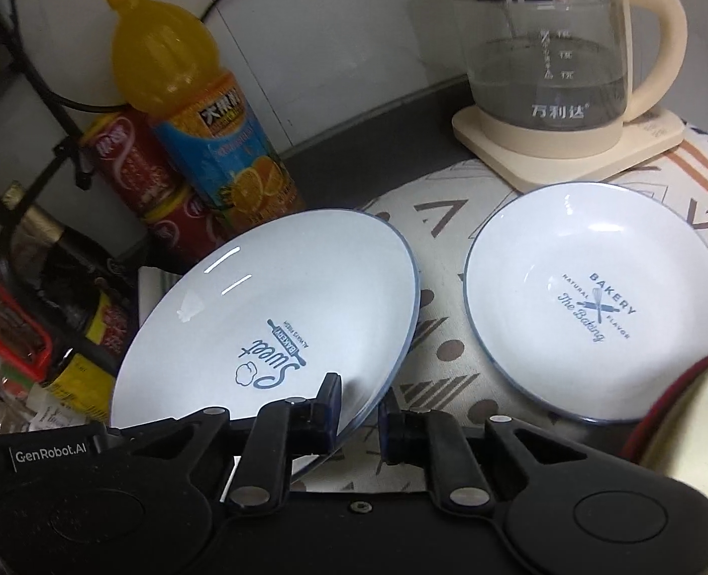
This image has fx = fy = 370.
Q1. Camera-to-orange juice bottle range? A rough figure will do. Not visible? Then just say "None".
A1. 244 millimeters.

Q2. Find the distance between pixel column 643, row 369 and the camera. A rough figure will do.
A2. 168 millimeters.

